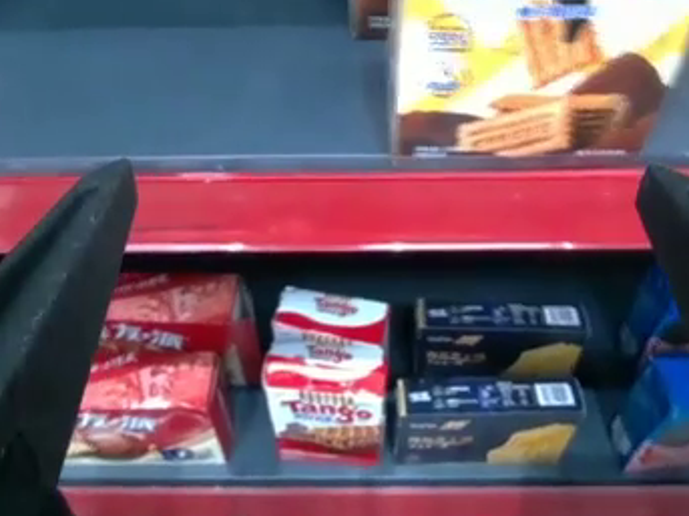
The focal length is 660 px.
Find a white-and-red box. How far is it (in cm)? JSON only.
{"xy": [324, 372], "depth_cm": 54.9}
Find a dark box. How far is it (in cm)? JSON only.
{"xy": [499, 390], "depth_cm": 57.5}
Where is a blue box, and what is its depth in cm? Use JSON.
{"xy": [679, 404], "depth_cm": 53.8}
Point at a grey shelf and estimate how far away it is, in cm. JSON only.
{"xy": [107, 91], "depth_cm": 36.5}
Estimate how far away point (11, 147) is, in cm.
33.2
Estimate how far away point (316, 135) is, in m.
0.330
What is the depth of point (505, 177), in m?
0.308
